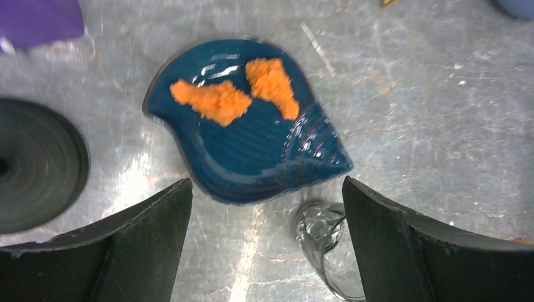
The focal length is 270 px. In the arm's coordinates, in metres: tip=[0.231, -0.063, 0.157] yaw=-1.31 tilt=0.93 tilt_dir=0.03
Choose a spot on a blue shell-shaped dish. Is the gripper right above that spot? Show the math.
Blue shell-shaped dish: pixel (258, 158)
Going straight down, the gripper lands at: (230, 173)
Offset right in the picture ≈ 0.030 m
Offset up in the picture ≈ 0.016 m
Picture right, in the arm's axes = (cos(yaw), sin(yaw)) = (cos(-1.31), sin(-1.31)) = (0.258, -0.966)
Picture up, in the arm's axes = (-sin(yaw), cos(yaw)) = (0.966, 0.258)
Move = offset right × picture right + offset up × picture up = 0.030 × (0.258, -0.966) + 0.016 × (0.966, 0.258) = (0.023, -0.025) m
Goal = tip + move = (0.231, -0.063) + (0.023, -0.025) = (0.254, -0.088) m
Length of the move = √(0.023² + (-0.025)²) = 0.034 m
Lined up (within 0.02 m)? 0.034 ≥ 0.02, so no
